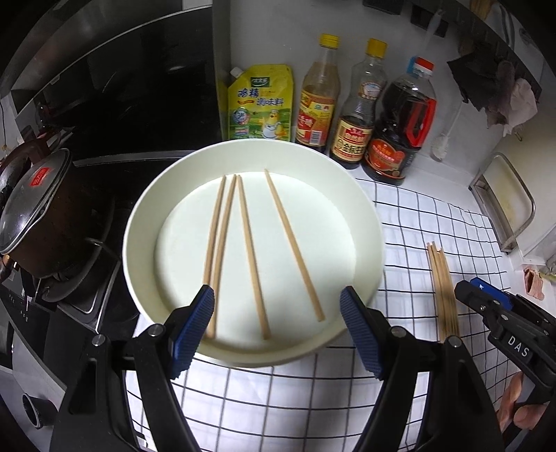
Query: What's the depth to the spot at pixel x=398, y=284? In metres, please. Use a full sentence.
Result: The spot at pixel x=398, y=284 is at a depth of 0.261 metres.
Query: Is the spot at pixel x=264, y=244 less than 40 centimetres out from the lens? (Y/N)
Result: Y.
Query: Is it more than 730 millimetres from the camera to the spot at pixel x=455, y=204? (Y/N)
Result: N.
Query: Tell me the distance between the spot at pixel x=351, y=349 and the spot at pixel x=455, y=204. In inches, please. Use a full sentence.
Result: The actual distance between the spot at pixel x=351, y=349 and the spot at pixel x=455, y=204 is close to 16.9 inches.
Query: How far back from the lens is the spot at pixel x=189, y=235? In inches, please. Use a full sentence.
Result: In camera coordinates, the spot at pixel x=189, y=235 has a depth of 10.2 inches.
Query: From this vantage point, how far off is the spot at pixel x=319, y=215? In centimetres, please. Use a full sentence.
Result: From the lens, the spot at pixel x=319, y=215 is about 28.9 centimetres away.
